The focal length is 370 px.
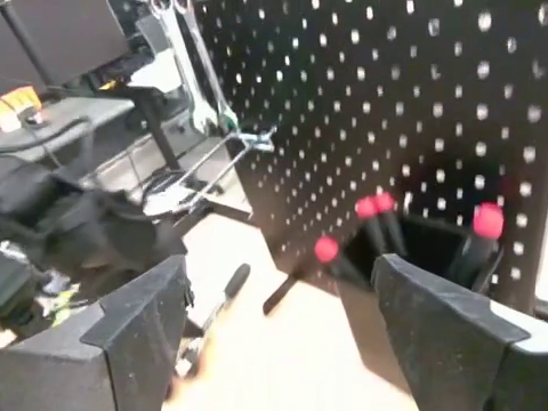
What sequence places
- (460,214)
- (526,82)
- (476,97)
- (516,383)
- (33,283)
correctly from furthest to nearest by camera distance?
1. (33,283)
2. (460,214)
3. (476,97)
4. (526,82)
5. (516,383)

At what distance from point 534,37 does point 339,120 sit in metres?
0.14

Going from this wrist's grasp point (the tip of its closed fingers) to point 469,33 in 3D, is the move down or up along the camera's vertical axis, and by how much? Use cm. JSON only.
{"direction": "up", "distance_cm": 11.1}

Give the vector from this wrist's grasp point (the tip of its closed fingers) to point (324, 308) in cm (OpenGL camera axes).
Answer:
(6.3, -11.9, -38.8)

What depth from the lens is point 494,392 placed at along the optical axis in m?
0.06

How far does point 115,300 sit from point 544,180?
249 millimetres

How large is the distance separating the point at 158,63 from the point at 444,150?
2.43 metres

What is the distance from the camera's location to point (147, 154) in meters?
3.04

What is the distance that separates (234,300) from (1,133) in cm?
98.4

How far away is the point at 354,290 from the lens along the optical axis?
0.862 feet

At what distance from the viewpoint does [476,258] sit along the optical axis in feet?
0.81

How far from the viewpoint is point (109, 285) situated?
14.88 inches

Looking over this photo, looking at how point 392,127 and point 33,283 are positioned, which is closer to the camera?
point 392,127

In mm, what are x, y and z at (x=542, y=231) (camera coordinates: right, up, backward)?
(173, -17, -248)

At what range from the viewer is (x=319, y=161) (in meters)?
0.35

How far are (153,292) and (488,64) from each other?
216mm

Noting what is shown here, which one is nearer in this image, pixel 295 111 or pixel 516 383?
pixel 516 383

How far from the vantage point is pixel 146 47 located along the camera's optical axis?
309.1 centimetres

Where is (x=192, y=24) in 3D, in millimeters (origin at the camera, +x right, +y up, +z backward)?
(-66, 146, -293)

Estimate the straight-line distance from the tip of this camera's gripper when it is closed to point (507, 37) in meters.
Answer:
0.18

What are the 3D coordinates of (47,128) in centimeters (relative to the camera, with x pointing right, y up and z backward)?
(-61.9, 21.1, -96.5)

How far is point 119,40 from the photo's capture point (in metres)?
3.06

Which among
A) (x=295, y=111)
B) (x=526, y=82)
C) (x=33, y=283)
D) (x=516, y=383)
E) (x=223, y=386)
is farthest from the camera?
(x=33, y=283)

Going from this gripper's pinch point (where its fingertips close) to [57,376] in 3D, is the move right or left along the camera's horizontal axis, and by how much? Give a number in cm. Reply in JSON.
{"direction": "left", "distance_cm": 3.0}

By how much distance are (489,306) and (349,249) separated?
0.710 ft

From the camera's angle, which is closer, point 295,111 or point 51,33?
point 295,111

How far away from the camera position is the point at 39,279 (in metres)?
0.57
